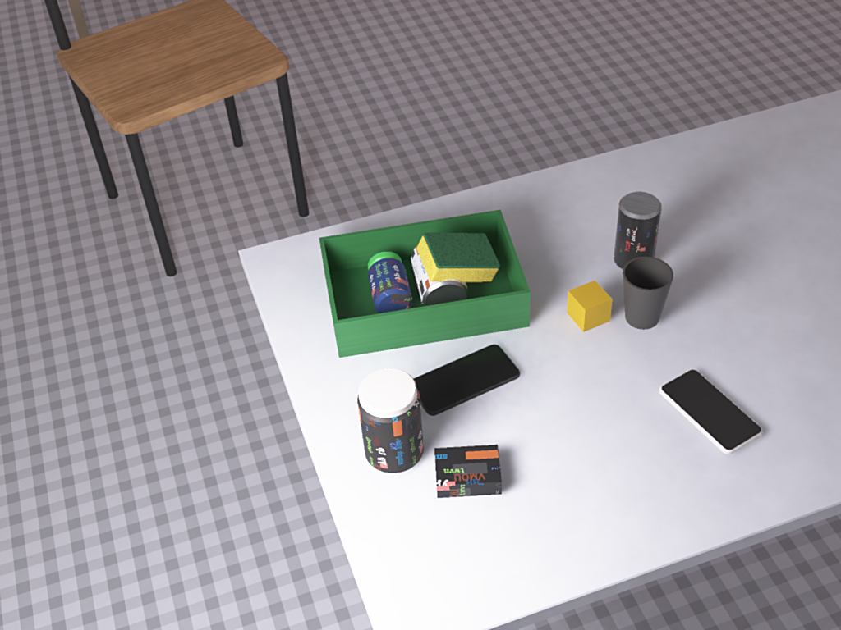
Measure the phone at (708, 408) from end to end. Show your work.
Actual size ~ 14.4 cm
Edges: (675, 377), (747, 444)
Apparent size = sqrt((747 - 675)**2 + (444 - 377)**2) = 98 px
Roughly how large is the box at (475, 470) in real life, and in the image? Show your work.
Actual size ~ 8.7 cm
Edges: (435, 473), (499, 469)
Apparent size = sqrt((499 - 435)**2 + (473 - 469)**2) = 64 px
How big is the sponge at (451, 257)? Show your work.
Actual size ~ 11.9 cm
Edges: (420, 257), (495, 257)
Apparent size = 495 - 420 = 75 px
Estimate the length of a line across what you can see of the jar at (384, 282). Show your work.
Actual size ~ 5.8 cm
Edges: (371, 285), (407, 278)
Apparent size = sqrt((407 - 371)**2 + (285 - 278)**2) = 37 px
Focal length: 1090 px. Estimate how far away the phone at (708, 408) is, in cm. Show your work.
Depth = focal length * actual size / apparent size = 1090 * 14.4 / 98 = 160.2 cm
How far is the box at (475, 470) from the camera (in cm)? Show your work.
Depth = focal length * actual size / apparent size = 1090 * 8.7 / 64 = 148.2 cm
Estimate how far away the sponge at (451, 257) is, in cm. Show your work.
Depth = focal length * actual size / apparent size = 1090 * 11.9 / 75 = 172.9 cm
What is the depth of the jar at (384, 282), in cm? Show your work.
Depth = focal length * actual size / apparent size = 1090 * 5.8 / 37 = 170.9 cm
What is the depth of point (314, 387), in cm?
163.5
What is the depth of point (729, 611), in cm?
200.0
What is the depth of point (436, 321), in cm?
165.7
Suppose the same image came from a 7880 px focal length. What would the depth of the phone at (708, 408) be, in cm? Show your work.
Depth = focal length * actual size / apparent size = 7880 * 14.4 / 98 = 1157.9 cm
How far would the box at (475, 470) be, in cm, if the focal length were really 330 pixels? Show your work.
Depth = focal length * actual size / apparent size = 330 * 8.7 / 64 = 44.9 cm
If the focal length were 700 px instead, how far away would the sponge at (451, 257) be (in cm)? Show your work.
Depth = focal length * actual size / apparent size = 700 * 11.9 / 75 = 111.1 cm
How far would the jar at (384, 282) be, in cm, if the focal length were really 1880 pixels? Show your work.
Depth = focal length * actual size / apparent size = 1880 * 5.8 / 37 = 294.7 cm
